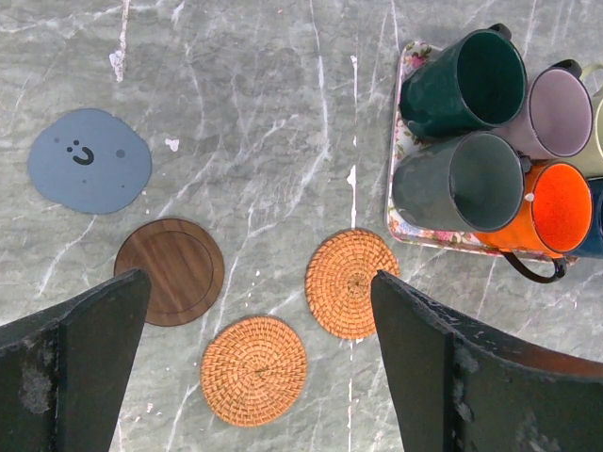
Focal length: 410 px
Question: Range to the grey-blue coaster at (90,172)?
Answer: 31.3 centimeters

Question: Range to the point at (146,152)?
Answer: 33.2 centimeters

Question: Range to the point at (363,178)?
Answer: 42.1 centimeters

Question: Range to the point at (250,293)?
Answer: 36.8 centimeters

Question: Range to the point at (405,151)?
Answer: 43.8 centimeters

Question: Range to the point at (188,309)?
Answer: 33.9 centimeters

